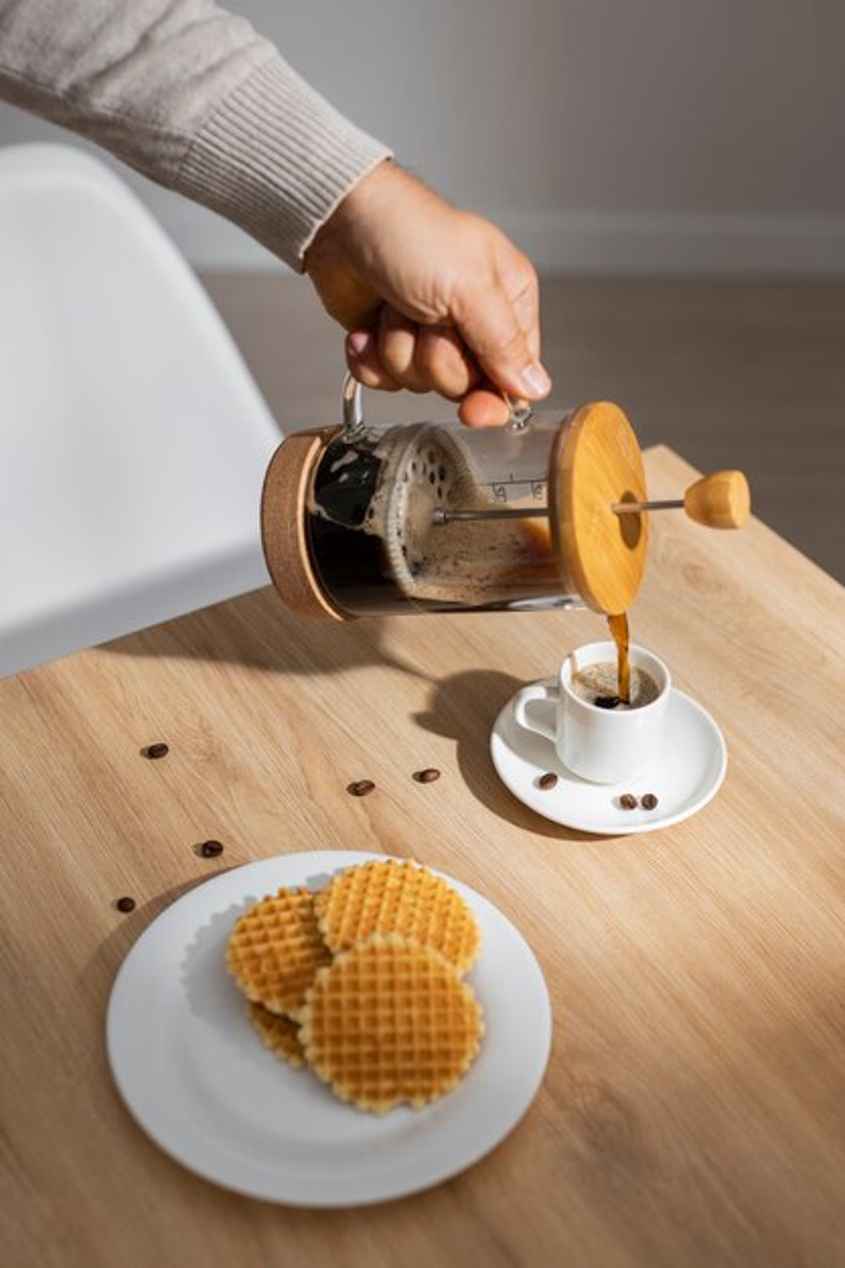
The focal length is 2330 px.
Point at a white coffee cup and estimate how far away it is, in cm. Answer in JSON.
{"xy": [596, 726], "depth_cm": 114.1}
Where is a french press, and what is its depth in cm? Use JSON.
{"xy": [469, 515], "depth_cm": 112.1}
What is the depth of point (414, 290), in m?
1.181
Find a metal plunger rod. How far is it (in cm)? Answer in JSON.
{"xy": [696, 501], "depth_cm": 107.9}
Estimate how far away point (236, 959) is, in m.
1.040
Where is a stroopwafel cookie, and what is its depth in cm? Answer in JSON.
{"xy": [390, 1023], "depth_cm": 100.3}
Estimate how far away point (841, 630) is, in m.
1.273
